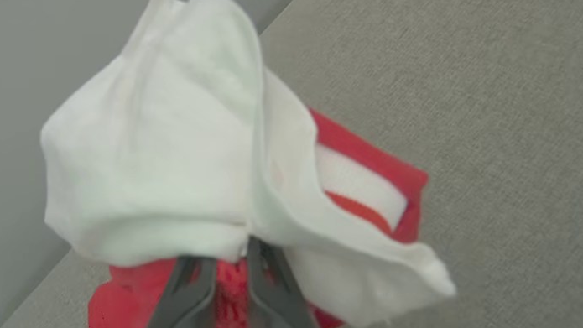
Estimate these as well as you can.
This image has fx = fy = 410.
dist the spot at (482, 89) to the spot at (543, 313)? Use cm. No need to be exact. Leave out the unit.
14
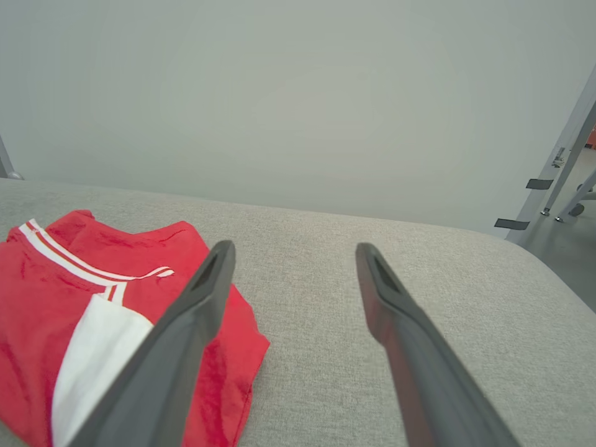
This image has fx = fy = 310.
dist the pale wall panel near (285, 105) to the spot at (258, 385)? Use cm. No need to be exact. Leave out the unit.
49
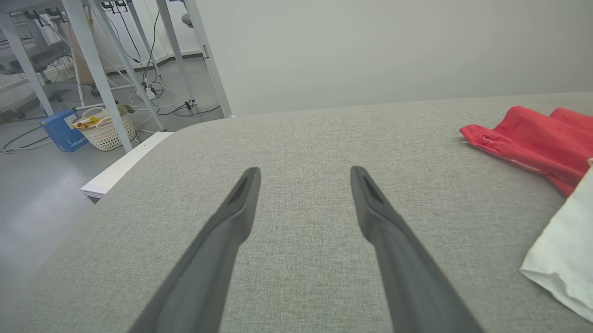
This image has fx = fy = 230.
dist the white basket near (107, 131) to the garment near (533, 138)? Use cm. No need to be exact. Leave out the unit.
151
